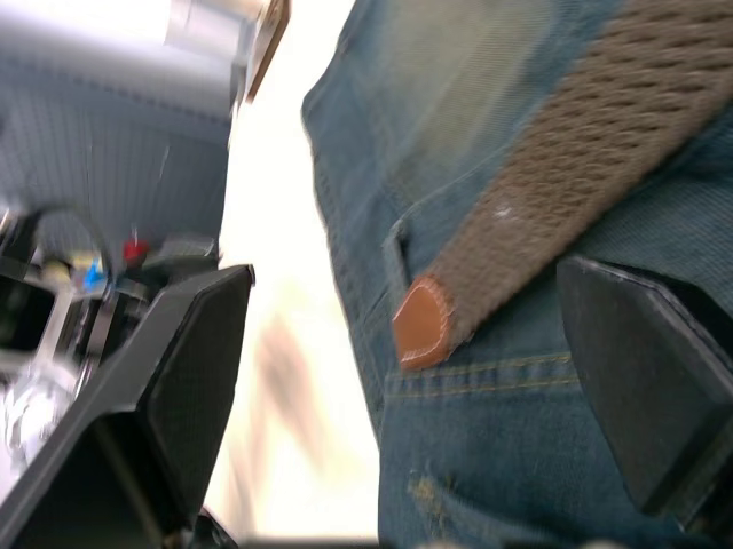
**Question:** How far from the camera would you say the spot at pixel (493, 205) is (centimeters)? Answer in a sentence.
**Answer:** The spot at pixel (493, 205) lies at roughly 14.7 cm from the camera.

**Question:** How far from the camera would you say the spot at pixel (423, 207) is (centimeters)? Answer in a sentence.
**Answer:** The spot at pixel (423, 207) lies at roughly 22.8 cm from the camera.

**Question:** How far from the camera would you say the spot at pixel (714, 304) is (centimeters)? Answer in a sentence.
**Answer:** The spot at pixel (714, 304) lies at roughly 6.8 cm from the camera.

